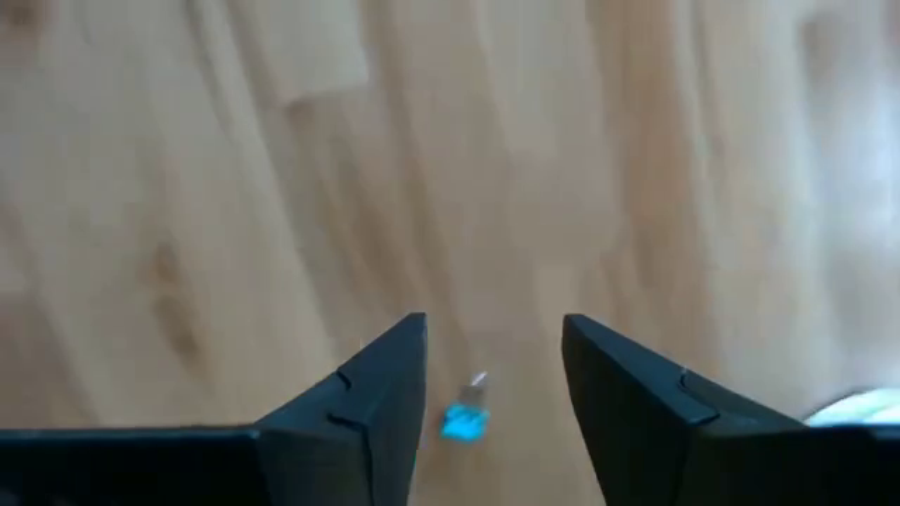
Question: To get the tool pointing straight at the small blue eraser, which way do I go and by how much?
(1) left 0.8 cm / up 7.9 cm
(2) left 0.8 cm / down 7.9 cm
Answer: 2

Question: What forward distance along the tool axis separates the fingertips from the small blue eraser?
(1) 6.2 cm
(2) 10.3 cm
(3) 3.7 cm
Answer: 1

